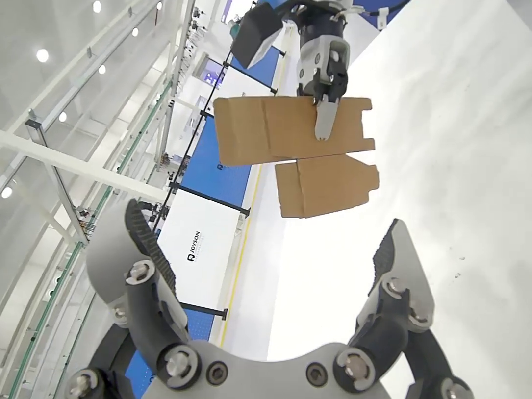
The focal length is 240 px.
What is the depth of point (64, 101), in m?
3.754
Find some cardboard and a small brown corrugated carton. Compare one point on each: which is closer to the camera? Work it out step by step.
Cardboard: pixel (314, 187), depth: about 30.9 cm
Small brown corrugated carton: pixel (257, 129), depth: about 27.6 cm
Comparison: 27.6 < 30.9
Closer: small brown corrugated carton
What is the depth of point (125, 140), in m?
5.309
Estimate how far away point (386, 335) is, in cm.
7.0
